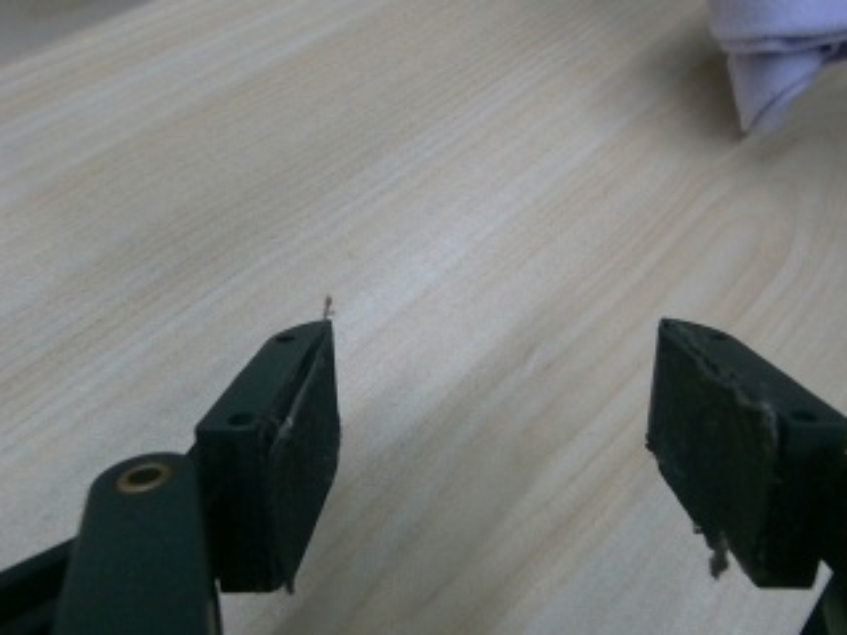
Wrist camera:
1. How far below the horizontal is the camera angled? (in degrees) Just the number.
64
